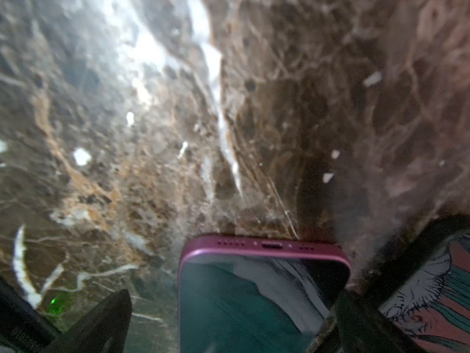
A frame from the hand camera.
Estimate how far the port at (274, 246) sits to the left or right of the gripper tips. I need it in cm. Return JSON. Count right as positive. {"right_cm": 1.7}
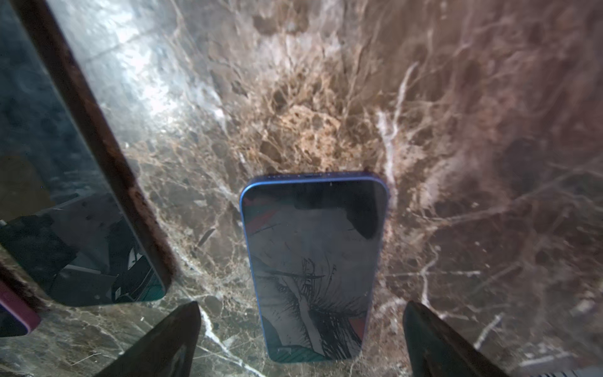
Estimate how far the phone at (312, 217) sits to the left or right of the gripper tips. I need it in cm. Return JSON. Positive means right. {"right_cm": 0.6}
